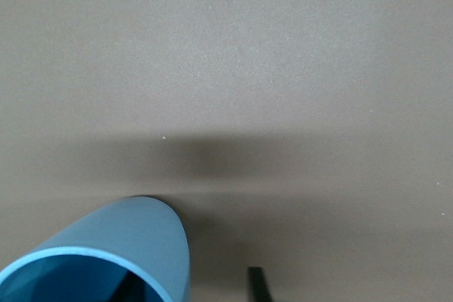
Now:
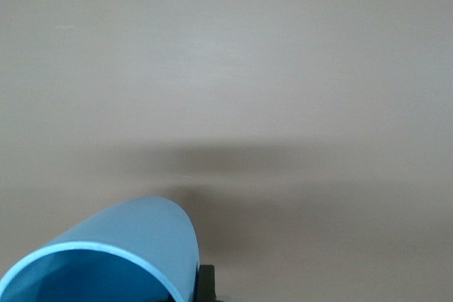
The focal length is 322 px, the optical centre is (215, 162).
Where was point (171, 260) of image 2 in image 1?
moved
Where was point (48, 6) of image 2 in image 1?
out of view
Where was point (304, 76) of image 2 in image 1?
out of view
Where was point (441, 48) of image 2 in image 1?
out of view
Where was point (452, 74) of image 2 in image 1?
out of view
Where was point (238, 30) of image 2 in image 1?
out of view
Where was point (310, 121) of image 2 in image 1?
out of view
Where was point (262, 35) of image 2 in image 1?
out of view
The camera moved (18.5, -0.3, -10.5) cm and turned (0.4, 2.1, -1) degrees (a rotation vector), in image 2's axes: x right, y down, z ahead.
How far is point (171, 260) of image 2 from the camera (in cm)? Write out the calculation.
In image 1: it moved, so can't triangulate
Estimated depth ≈ 13.0 cm
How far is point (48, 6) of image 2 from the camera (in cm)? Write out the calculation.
In image 1: out of view, so can't triangulate
Estimated depth ≈ 27.7 cm
